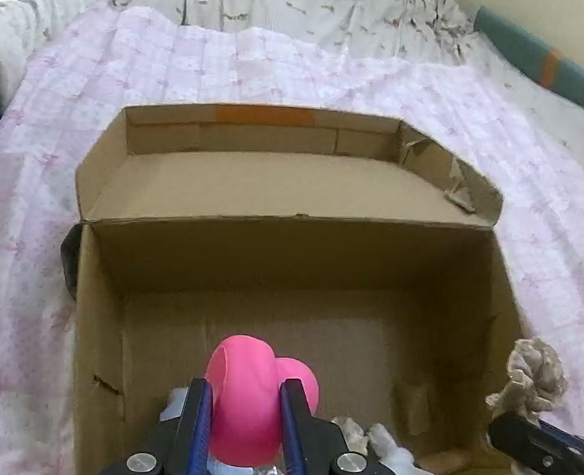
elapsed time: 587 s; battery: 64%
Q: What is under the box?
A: A pale patterned cloth
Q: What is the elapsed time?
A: The elapsed time is 587 s.
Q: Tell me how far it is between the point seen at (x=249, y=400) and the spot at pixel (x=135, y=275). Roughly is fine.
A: Measured point to point, the point seen at (x=249, y=400) and the spot at pixel (x=135, y=275) are 17cm apart.
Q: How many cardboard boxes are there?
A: There is one cardboard box.
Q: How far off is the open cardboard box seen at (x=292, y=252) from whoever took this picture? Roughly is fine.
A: The distance from the camera to the open cardboard box seen at (x=292, y=252) is 26cm.
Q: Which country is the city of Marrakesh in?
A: Marrakesh is in Morocco.
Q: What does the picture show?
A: A gripper holds a bright pink object over an open cardboard box that sits on a pale patterned cloth.
